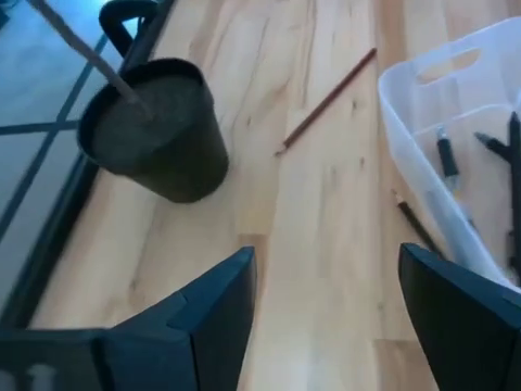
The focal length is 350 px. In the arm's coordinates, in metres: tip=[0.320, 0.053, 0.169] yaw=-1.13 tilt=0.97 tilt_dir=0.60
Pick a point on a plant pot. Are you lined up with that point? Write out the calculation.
Plant pot: at (157, 130)
Going straight down, the gripper lands at: (363, 361)
Offset right in the image ≈ -0.149 m
Offset up in the image ≈ 0.171 m
Image right, in the arm's axes = (cos(yaw), sin(yaw)) = (cos(-1.13), sin(-1.13)) = (0.427, -0.904)
Image up, in the arm's axes = (-sin(yaw), cos(yaw)) = (0.904, 0.427)
Move = offset right * image right + offset up * image up = -0.149 * (0.427, -0.904) + 0.171 * (0.904, 0.427) = (0.091, 0.208) m
New position = tip + move = (0.320, 0.053) + (0.091, 0.208) = (0.411, 0.261) m
Distance to move = sqrt(0.091^2 + 0.208^2) = 0.227 m
Lined up (within 0.02 m)? 0.227 >= 0.02, so no
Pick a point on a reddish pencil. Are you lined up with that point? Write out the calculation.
Reddish pencil: at (325, 100)
Going straight down, the gripper lands at: (363, 361)
Offset right in the image ≈ -0.012 m
Offset up in the image ≈ 0.265 m
Image right, in the arm's axes = (cos(yaw), sin(yaw)) = (cos(-1.13), sin(-1.13)) = (0.427, -0.904)
Image up, in the arm's axes = (-sin(yaw), cos(yaw)) = (0.904, 0.427)
Move = offset right * image right + offset up * image up = -0.012 * (0.427, -0.904) + 0.265 * (0.904, 0.427) = (0.234, 0.124) m
New position = tip + move = (0.320, 0.053) + (0.234, 0.124) = (0.554, 0.177) m
Distance to move = sqrt(0.234^2 + 0.124^2) = 0.265 m
Lined up (within 0.02 m)? 0.265 >= 0.02, so no
